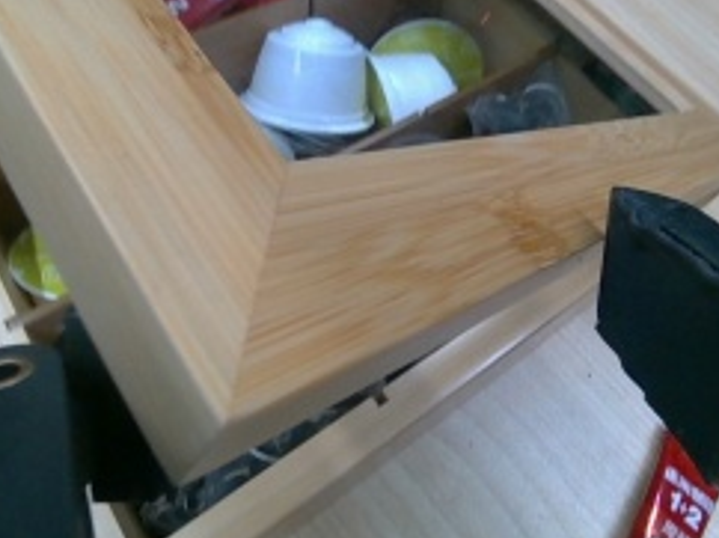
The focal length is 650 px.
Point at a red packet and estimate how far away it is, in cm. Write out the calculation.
Position in the image: (681, 497)
Endpoints: (649, 488), (711, 510)
Size in pixels = √((711 − 649)² + (510 − 488)²) = 66 px
Actual size ≈ 2.4 cm
Distance = focal length × actual size ÷ size in pixels = 650 × 2.4 ÷ 66 = 23.6 cm
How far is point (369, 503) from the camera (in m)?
0.22
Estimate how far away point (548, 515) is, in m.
0.23
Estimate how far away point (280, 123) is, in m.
0.23
